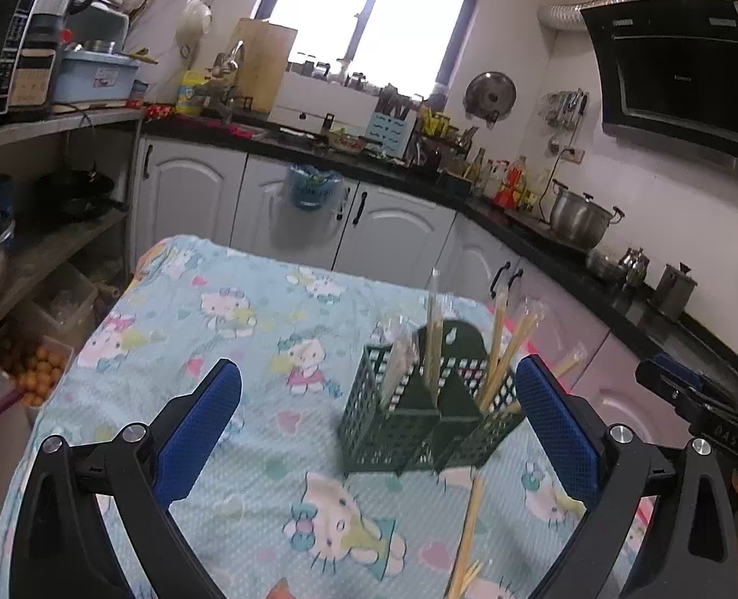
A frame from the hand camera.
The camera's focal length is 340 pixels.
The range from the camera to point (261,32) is 1164 mm.
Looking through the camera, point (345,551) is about 233 mm away.
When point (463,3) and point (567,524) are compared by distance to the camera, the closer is point (567,524).
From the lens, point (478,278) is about 1098 mm away.
